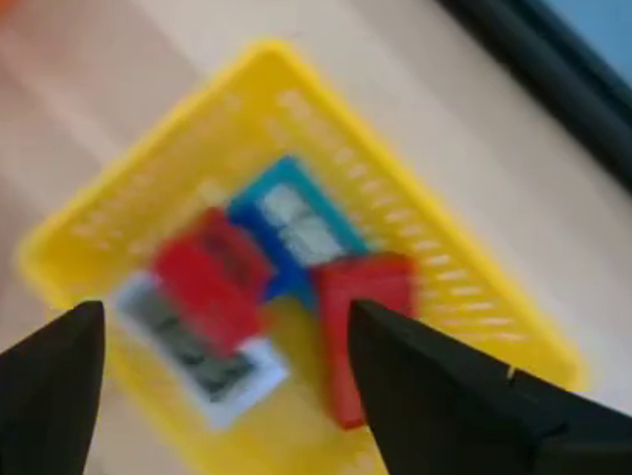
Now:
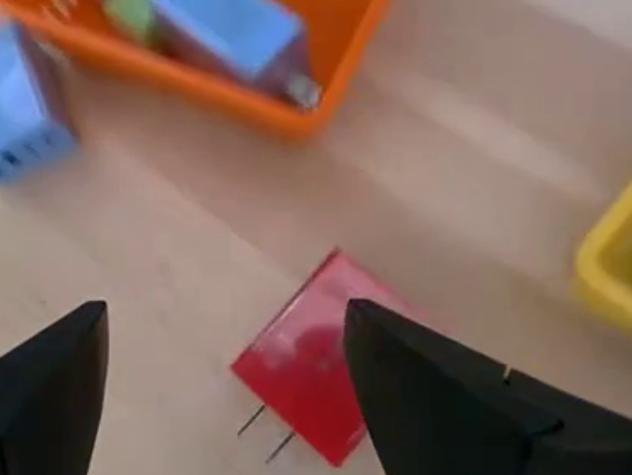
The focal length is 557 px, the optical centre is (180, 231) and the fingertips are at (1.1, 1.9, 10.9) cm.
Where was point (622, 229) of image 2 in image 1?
[66, 230]
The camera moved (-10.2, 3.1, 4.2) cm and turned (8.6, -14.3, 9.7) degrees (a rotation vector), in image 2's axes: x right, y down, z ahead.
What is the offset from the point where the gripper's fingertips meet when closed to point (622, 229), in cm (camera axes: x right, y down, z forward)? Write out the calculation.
Same point in image 1: (66, 230)
Lens distortion: small
Without the rotation = (66, 230) rotated by (-8.6, 14.3, -9.7) degrees = (214, 321)
Parallax in x = 214 − 622 = -408 px
Pixels from centre = 214 − 180 = 34 px
Depth = (focal length × move right − pixels from centre × move ahead) ÷ parallax = (557 × (-10.2) − 34 × 4.2) ÷ (-408) = (-5681.4 − 142.8) ÷ (-408) = -5824.2 ÷ (-408) = 14.3 cm
Right of the camera ≈ 11.5 cm
Down from the camera ≈ 0.0 cm
From the fingertips = (right, down, depth) − fingertips = (11.5, 0.0, 14.3) − (1.1, 1.9, 10.9) = (10.4, -1.9, 3.4) cm
Between the fingers? no
